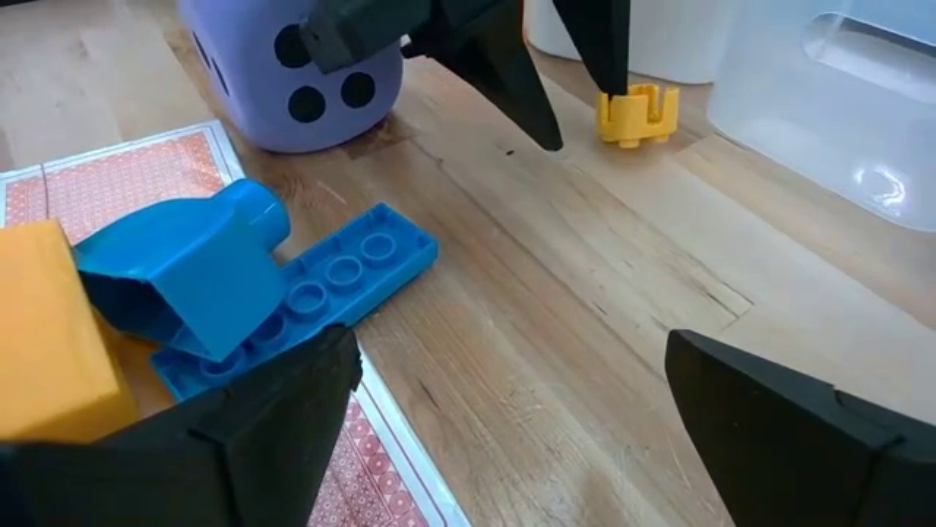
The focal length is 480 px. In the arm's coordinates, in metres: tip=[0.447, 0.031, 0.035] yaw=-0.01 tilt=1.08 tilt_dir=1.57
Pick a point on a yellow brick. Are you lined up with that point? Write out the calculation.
Yellow brick: pixel (66, 400)
Where the gripper would land, going straight down: (503, 433)
Offset right in the image ≈ -0.111 m
Offset up in the image ≈ -0.006 m (as if seen from straight overhead; perspective puts the point's pixel above the landing spot)
Image right, in the arm's axes = (cos(yaw), sin(yaw)) = (cos(-0.01), sin(-0.01)) = (1.000, -0.010)
Image up, in the arm's axes = (-sin(yaw), cos(yaw)) = (0.010, 1.000)
Move = offset right · image right + offset up · image up = -0.111 · (1.000, -0.010) + (-0.006) · (0.010, 1.000) = (-0.111, -0.005) m
Target = tip + move = (0.447, 0.031) + (-0.111, -0.005) = (0.336, 0.026) m
Distance to move = √((-0.111)² + (-0.005)²) = 0.111 m
Lined up (within 0.02 m)? 0.111 ≥ 0.02, so no
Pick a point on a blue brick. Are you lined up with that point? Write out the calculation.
Blue brick: pixel (356, 268)
Where the gripper would land, going straight down: (503, 433)
Offset right in the image ≈ -0.053 m
Offset up in the image ≈ 0.055 m
Image right, in the arm's axes = (cos(yaw), sin(yaw)) = (cos(-0.01), sin(-0.01)) = (1.000, -0.010)
Image up, in the arm's axes = (-sin(yaw), cos(yaw)) = (0.010, 1.000)
Move = offset right · image right + offset up · image up = -0.053 · (1.000, -0.010) + 0.055 · (0.010, 1.000) = (-0.052, 0.056) m
Target = tip + move = (0.447, 0.031) + (-0.052, 0.056) = (0.395, 0.087) m
Distance to move = √((-0.052)² + 0.056²) = 0.076 m
Lined up (within 0.02 m)? 0.076 ≥ 0.02, so no
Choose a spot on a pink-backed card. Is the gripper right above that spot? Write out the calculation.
Pink-backed card: pixel (385, 491)
Where the gripper would land, going straight down: (503, 433)
Offset right in the image ≈ -0.032 m
Offset up in the image ≈ -0.022 m
Image right, in the arm's axes = (cos(yaw), sin(yaw)) = (cos(-0.01), sin(-0.01)) = (1.000, -0.010)
Image up, in the arm's axes = (-sin(yaw), cos(yaw)) = (0.010, 1.000)
Move = offset right · image right + offset up · image up = -0.032 · (1.000, -0.010) + (-0.022) · (0.010, 1.000) = (-0.032, -0.022) m
Target = tip + move = (0.447, 0.031) + (-0.032, -0.022) = (0.415, 0.009) m
Distance to move = √((-0.032)² + (-0.022)²) = 0.039 m
Lined up (within 0.02 m)? 0.039 ≥ 0.02, so no
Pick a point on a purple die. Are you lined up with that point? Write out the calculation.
Purple die: pixel (300, 110)
Where the gripper would land, going straight down: (503, 433)
Offset right in the image ≈ -0.086 m
Offset up in the image ≈ 0.132 m
Image right, in the arm's axes = (cos(yaw), sin(yaw)) = (cos(-0.01), sin(-0.01)) = (1.000, -0.010)
Image up, in the arm's axes = (-sin(yaw), cos(yaw)) = (0.010, 1.000)
Move = offset right · image right + offset up · image up = -0.086 · (1.000, -0.010) + 0.132 · (0.010, 1.000) = (-0.085, 0.133) m
Target = tip + move = (0.447, 0.031) + (-0.085, 0.133) = (0.362, 0.164) m
Distance to move = √((-0.085)² + 0.133²) = 0.158 m
Lined up (within 0.02 m)? 0.158 ≥ 0.02, so no
